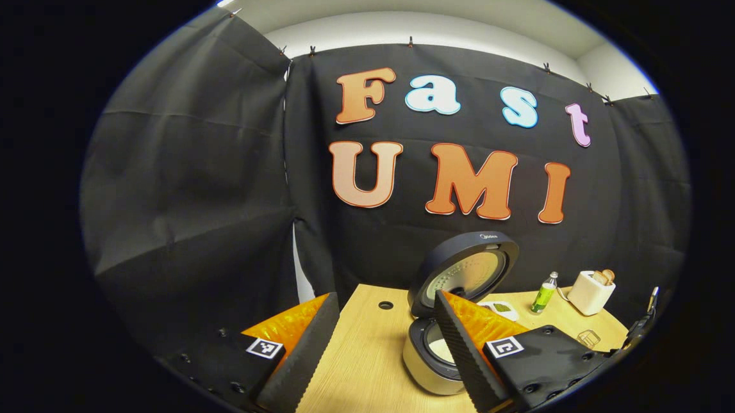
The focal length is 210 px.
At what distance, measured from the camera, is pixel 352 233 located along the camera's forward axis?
96.2cm

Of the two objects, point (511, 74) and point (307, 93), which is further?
point (307, 93)

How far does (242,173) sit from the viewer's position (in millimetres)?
693

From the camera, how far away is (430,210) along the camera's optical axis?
2.640 ft

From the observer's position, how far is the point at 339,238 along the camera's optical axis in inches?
40.79

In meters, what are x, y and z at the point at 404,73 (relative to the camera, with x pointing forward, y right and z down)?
(0.747, 0.154, -0.702)

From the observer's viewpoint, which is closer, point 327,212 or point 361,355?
point 361,355

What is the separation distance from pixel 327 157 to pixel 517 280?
3.764 feet

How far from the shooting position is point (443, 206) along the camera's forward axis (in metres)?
0.786

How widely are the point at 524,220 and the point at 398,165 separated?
62.0 centimetres

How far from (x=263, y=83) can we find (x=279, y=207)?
70.5 centimetres

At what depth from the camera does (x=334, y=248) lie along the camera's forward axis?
1.088 meters

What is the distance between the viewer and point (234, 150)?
2.101 feet

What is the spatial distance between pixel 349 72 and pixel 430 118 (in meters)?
0.497

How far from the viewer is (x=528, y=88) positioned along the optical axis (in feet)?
1.910

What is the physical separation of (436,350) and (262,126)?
1118 mm

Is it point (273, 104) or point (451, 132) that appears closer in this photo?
point (451, 132)

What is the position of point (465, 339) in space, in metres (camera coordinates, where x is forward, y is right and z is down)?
(0.072, 0.047, 0.075)

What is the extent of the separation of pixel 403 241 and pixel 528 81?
3.680 ft

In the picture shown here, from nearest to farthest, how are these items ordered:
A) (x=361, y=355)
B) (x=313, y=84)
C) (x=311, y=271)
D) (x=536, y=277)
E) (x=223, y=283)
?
(x=361, y=355) → (x=223, y=283) → (x=536, y=277) → (x=313, y=84) → (x=311, y=271)

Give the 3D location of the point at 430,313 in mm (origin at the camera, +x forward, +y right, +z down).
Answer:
(400, 142, 284)

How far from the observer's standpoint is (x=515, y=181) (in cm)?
68.7

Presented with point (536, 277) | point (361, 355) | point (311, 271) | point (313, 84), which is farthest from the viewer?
point (311, 271)
